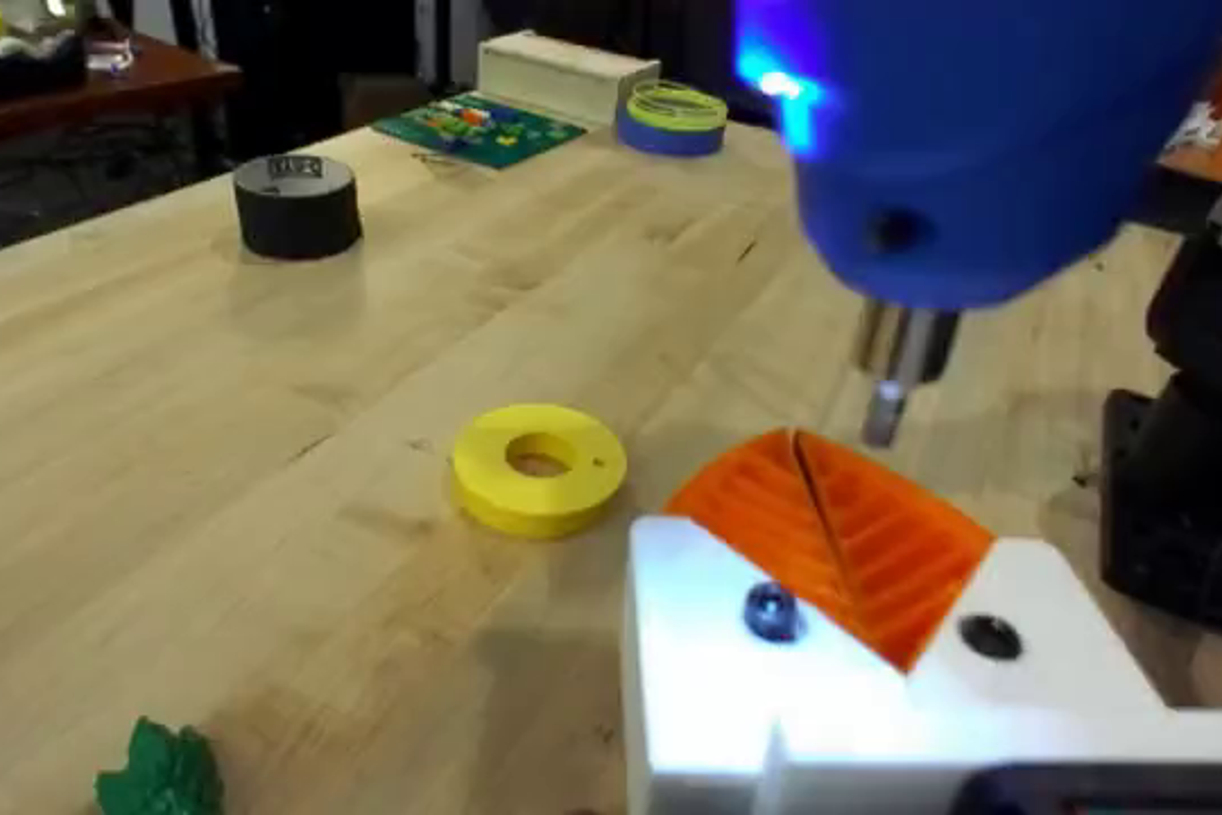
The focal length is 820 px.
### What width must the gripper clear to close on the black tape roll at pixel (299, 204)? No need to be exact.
Something like 8cm.

